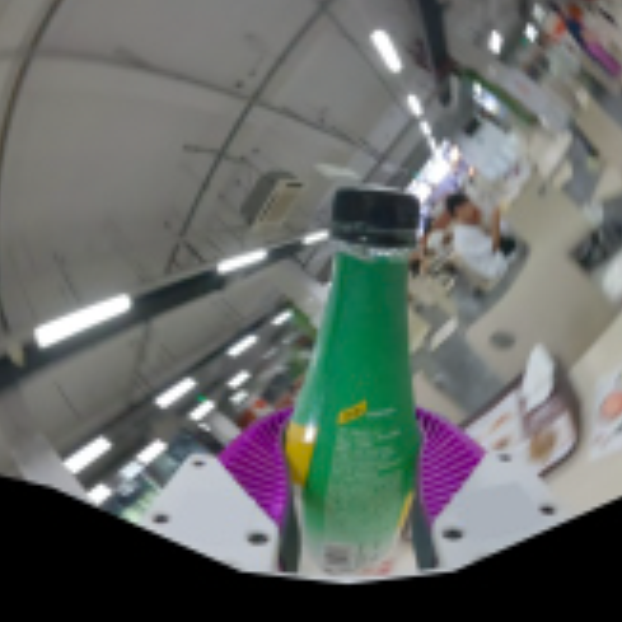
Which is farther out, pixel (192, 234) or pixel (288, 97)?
pixel (192, 234)
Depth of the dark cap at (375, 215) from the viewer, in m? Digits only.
0.09
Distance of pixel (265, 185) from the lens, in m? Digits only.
4.28
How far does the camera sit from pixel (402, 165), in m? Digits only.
6.98
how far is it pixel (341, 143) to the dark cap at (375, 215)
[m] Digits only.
6.43
